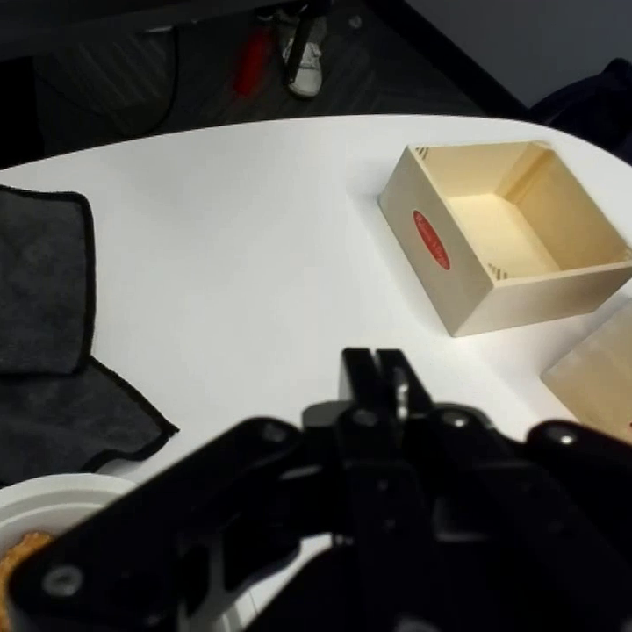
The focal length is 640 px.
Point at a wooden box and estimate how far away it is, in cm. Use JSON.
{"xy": [522, 257], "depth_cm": 51.0}
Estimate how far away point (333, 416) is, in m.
0.14
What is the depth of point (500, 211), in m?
0.54
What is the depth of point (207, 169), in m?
0.50
